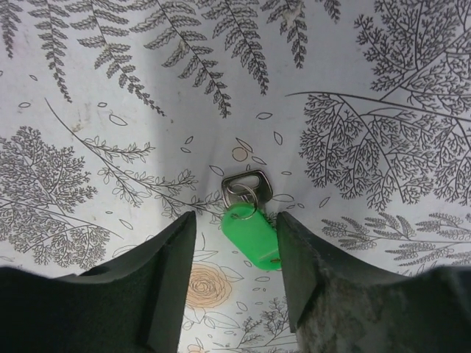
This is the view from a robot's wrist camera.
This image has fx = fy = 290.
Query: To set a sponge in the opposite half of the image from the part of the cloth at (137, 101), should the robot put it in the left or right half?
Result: Right
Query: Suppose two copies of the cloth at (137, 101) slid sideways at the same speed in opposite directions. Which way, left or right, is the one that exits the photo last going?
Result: Right
